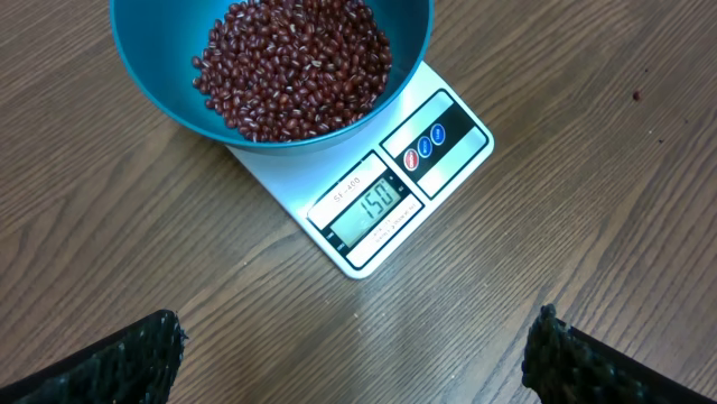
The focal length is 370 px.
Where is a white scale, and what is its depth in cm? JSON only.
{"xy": [360, 191], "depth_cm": 25.9}
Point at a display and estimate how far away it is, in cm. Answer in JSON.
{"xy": [364, 213], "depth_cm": 25.9}
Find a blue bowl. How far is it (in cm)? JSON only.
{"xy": [160, 27], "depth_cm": 21.4}
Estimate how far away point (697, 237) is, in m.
0.29
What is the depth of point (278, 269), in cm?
26.3
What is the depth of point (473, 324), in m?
0.27
